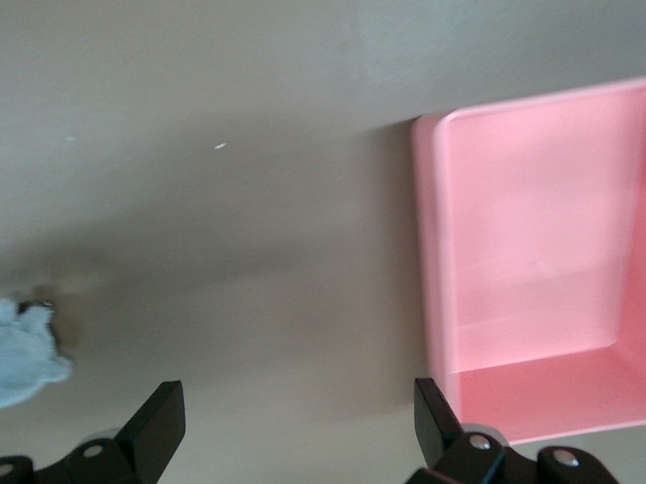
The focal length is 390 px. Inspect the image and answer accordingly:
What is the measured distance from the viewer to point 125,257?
388 millimetres

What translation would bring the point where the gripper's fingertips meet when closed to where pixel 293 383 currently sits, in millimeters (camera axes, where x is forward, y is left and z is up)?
(293, 27, -105)

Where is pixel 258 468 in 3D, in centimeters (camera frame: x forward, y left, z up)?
(50.3, 8.6, -29.2)

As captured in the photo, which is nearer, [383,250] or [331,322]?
[383,250]

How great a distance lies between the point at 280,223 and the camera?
0.385m

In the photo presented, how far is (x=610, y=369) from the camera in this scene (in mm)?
437

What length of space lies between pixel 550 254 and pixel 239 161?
337mm

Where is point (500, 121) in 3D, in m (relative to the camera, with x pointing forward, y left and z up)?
(0.360, -0.162, 0.113)

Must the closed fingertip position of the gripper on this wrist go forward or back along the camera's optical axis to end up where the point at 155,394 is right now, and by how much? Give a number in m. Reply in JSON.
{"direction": "back", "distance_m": 0.028}

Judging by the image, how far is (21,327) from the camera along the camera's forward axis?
0.396 meters

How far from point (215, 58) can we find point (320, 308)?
0.260 m

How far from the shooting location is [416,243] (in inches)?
15.73

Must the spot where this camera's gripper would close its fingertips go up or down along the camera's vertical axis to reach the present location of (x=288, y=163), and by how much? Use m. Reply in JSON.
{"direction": "up", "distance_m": 0.134}

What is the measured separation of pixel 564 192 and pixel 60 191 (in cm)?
48.9

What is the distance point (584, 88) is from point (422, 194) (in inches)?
6.95

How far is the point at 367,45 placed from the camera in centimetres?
33.2

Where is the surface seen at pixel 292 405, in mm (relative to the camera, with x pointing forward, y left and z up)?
(469, 40, -196)

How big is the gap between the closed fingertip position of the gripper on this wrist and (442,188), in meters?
0.186

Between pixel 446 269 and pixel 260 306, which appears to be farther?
pixel 260 306

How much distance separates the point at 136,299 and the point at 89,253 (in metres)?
0.065

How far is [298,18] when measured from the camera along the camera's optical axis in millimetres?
322

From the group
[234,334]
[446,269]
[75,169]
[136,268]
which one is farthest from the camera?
[234,334]

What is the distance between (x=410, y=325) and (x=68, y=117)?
0.390 metres

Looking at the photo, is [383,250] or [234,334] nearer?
[383,250]

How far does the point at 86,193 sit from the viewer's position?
363 millimetres

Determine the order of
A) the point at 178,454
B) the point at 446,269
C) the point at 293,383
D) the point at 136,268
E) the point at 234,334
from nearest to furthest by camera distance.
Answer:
the point at 446,269 < the point at 136,268 < the point at 234,334 < the point at 293,383 < the point at 178,454

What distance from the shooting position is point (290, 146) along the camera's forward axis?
35.9cm
